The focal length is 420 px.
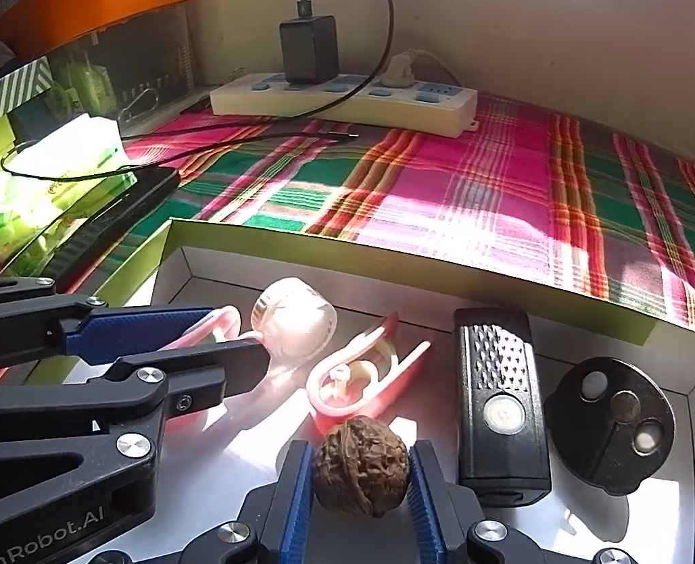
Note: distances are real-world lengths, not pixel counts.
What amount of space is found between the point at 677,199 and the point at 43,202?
0.494m

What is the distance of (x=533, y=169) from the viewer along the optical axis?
275 mm

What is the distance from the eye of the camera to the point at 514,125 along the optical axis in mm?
339

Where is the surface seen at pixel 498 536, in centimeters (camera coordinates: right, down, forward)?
(3.1, 5.0, 6.8)

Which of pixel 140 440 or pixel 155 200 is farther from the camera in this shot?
pixel 155 200

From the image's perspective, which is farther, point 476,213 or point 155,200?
point 155,200

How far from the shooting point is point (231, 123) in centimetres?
37.2

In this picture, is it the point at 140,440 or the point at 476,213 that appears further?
the point at 476,213

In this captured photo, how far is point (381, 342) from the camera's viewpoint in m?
0.141

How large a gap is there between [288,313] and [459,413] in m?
0.066

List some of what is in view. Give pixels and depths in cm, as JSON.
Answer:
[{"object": "walnut", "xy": [361, 470], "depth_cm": 9.9}, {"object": "black remote", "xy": [501, 408], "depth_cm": 11.1}]

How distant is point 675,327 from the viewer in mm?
115

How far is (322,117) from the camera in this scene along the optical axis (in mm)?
351

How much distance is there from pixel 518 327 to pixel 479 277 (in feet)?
0.071

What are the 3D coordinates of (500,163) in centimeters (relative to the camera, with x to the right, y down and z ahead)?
(10.9, -8.9, 28.0)

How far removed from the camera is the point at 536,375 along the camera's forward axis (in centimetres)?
11.9

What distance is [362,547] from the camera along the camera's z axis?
103mm

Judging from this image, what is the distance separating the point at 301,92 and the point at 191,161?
0.382 feet
